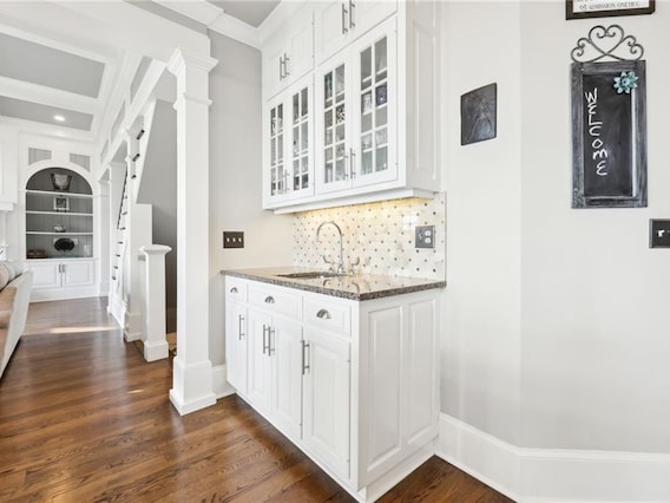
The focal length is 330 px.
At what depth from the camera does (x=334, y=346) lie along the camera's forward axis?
1.44 metres

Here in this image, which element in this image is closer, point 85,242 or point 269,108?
point 269,108

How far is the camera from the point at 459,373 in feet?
5.61

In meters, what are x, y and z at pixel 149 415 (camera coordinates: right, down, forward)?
(-1.21, 1.06, 2.11)

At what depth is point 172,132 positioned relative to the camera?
130 inches

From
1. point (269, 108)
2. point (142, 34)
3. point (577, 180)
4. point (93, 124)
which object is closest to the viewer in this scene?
point (577, 180)

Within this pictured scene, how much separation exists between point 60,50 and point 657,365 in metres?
5.37

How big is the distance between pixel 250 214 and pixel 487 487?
2.18 m

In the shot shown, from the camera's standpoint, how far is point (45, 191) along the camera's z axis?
610cm

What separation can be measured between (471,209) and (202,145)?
177 cm

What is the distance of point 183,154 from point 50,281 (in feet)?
19.1

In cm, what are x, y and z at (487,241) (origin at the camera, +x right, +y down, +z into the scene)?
(73, -5, 158)

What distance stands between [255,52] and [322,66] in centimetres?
87

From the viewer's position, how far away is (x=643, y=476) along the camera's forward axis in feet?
4.65

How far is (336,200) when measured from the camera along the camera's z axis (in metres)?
2.02

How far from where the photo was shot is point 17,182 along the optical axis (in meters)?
5.67

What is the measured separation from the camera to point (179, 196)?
223 centimetres

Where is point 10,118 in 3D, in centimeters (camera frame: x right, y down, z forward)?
(-558, -228, 552)

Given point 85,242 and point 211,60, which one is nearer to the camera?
point 211,60

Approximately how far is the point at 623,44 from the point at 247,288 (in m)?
2.21

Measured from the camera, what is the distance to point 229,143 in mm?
2404

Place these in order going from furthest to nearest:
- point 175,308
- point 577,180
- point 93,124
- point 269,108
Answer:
point 93,124 > point 175,308 > point 269,108 > point 577,180
